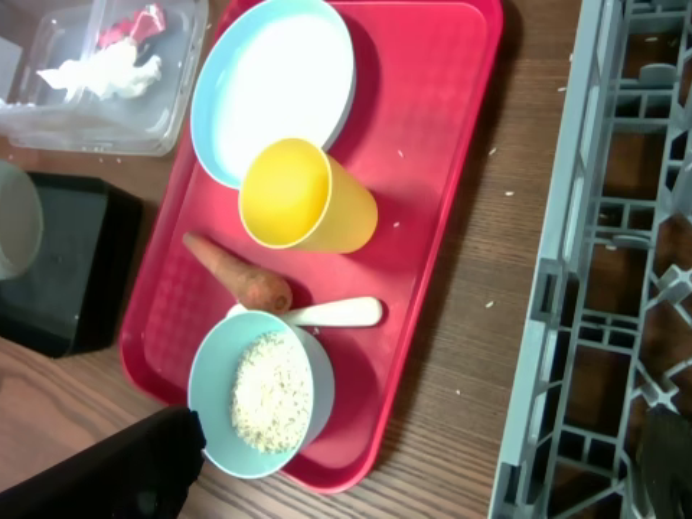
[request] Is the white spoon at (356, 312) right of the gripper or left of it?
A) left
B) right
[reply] A
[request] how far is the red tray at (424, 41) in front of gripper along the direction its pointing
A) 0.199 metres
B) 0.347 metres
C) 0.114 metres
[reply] B
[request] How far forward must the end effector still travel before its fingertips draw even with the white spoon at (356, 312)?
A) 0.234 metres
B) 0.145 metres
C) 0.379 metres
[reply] A
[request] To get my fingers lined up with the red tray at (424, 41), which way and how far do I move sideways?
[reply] 0.003 metres right
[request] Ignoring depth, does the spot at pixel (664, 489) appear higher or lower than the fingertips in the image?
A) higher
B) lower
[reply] B
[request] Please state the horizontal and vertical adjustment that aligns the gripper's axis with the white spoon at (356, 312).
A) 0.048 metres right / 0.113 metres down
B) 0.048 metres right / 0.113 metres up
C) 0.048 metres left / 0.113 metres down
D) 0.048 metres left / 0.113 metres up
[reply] C
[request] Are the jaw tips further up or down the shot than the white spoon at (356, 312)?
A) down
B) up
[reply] A
